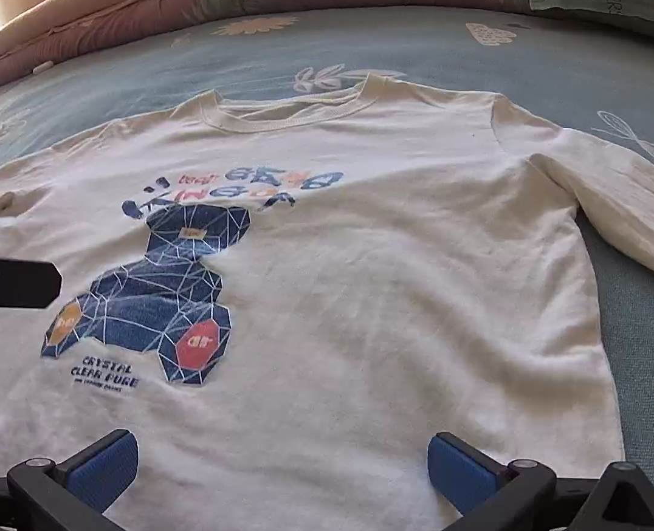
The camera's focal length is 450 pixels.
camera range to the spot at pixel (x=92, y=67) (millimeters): 725
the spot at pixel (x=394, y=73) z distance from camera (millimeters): 427
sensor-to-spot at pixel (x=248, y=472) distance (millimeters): 144
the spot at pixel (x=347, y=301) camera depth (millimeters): 198
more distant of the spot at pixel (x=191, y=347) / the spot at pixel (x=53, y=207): spot at pixel (x=53, y=207)
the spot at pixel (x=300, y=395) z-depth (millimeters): 167
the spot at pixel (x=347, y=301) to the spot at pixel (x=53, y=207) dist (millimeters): 252
